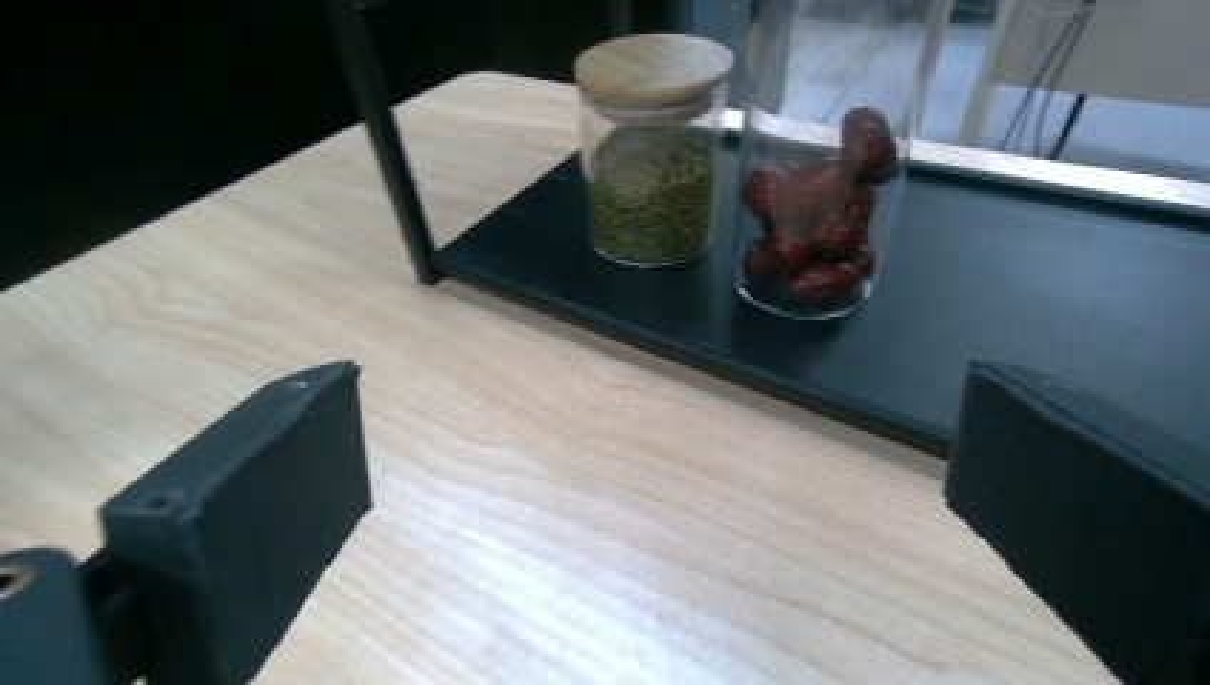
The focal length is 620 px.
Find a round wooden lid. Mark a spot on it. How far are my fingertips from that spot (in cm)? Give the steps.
Where the fingertips would meet: pixel (652, 378), depth ~ 11.2 cm
Round wooden lid: pixel (643, 69), depth ~ 25.8 cm
Ahead = object depth - fingertip depth = 25.8 - 11.2 = 14.6 cm
Right of the fingertips ~ 0.8 cm
Down from the fingertips ~ -12.0 cm
Straight-line distance = sqrt(ahead**2 + right**2 + down**2) = sqrt(14.6**2 + 0.8**2 + (-12.0)**2) = 18.9 cm
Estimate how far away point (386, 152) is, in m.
0.268
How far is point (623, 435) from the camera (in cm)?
23.4
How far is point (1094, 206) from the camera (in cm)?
31.1
